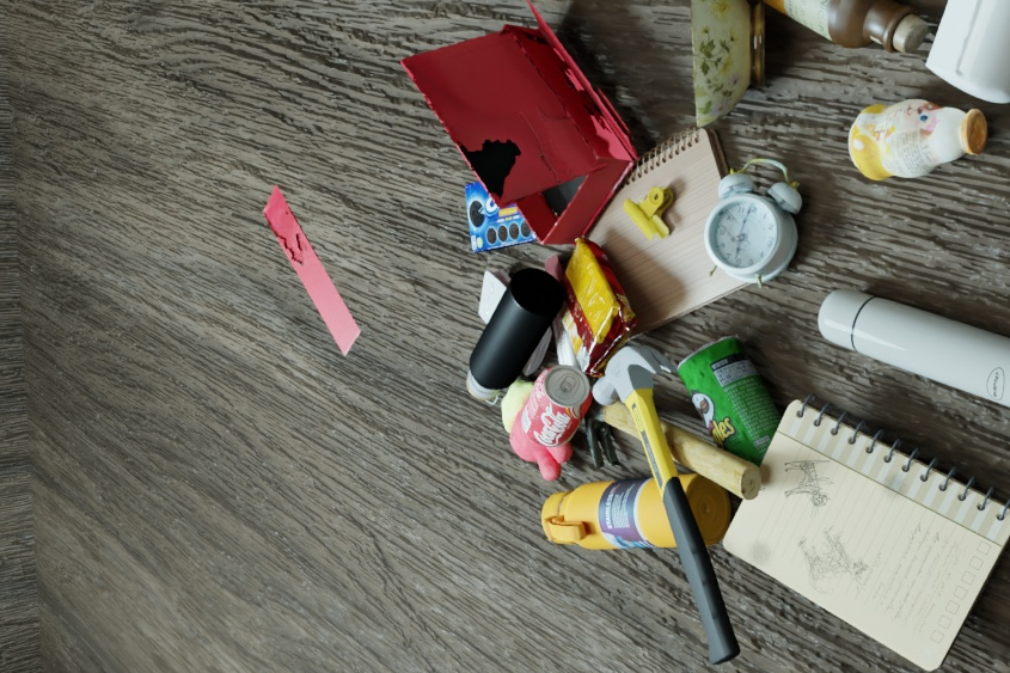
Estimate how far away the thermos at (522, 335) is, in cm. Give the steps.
Edges: (549, 273), (478, 399)
Real size parallel to the image plane ~ 16.6 cm
Apparent size = sqrt((549 - 478)**2 + (399 - 273)**2) = 145 px
Focal length ~ 1100 px
Distance = focal length * real size / apparent size = 1100 * 16.6 / 145 = 125.9 cm
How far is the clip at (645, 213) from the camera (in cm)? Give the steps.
Edges: (652, 187), (652, 240)
Real size parallel to the image plane ~ 5.4 cm
Apparent size = 240 - 187 = 53 px
Distance = focal length * real size / apparent size = 1100 * 5.4 / 53 = 112.1 cm
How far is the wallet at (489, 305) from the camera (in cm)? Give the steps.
Edges: (482, 274), (543, 360)
Real size parallel to the image plane ~ 12.6 cm
Apparent size = sqrt((543 - 482)**2 + (360 - 274)**2) = 105 px
Distance = focal length * real size / apparent size = 1100 * 12.6 / 105 = 132.0 cm
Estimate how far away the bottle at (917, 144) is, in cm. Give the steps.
Edges: (848, 143), (988, 133)
Real size parallel to the image plane ~ 11.5 cm
Apparent size = sqrt((988 - 848)**2 + (143 - 133)**2) = 140 px
Distance = focal length * real size / apparent size = 1100 * 11.5 / 140 = 90.4 cm
